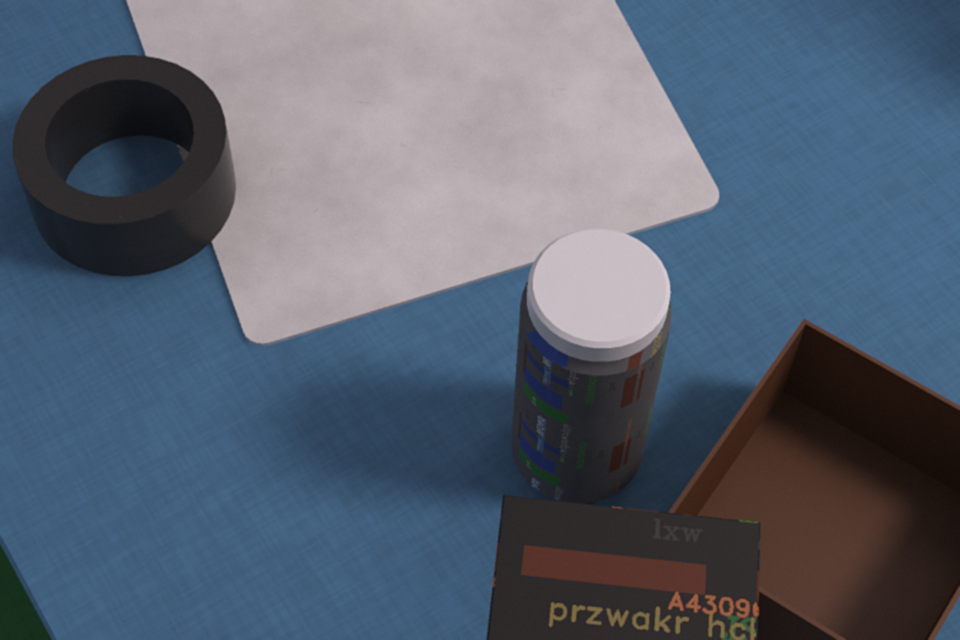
[request] distance from camera to pixel (529, 326)? [inches]
[reply] 28.7 inches
[request] Give me the range from the camera to the jar at pixel (588, 363). [inches]
[reply] 28.2 inches
[request] How far into the scene is pixel (66, 158), counting from the camera? [inches]
[reply] 36.1 inches
[request] From this vantage point, how far off is pixel (383, 377)? [inches]
[reply] 34.1 inches
[request] Which of these is closer to the viewer: pixel (499, 247) or pixel (587, 428)?
[reply] pixel (587, 428)
